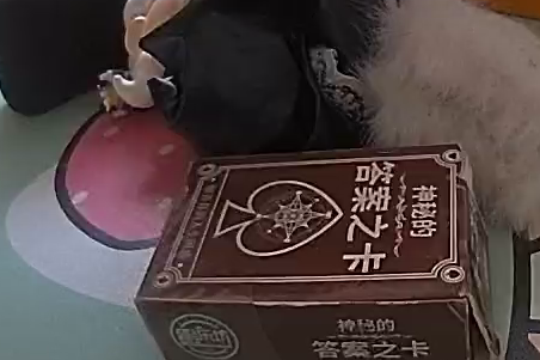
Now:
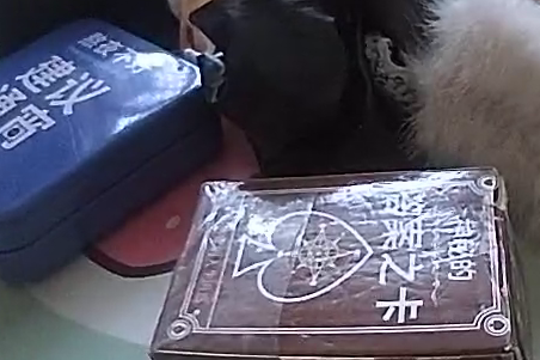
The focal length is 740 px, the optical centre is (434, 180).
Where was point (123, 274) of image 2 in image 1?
[116, 247]
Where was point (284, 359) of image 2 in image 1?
[257, 305]
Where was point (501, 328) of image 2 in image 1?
[456, 276]
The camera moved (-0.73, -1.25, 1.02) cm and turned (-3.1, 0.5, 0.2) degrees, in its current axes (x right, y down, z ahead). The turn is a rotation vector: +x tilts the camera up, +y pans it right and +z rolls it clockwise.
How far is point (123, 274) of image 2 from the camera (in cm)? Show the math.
In image 1: (116, 247)
Lens distortion: too large to triangulate
Depth ≈ 14.2 cm
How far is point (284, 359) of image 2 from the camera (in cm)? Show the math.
In image 1: (257, 305)
Lens distortion: too large to triangulate
Depth ≈ 10.4 cm
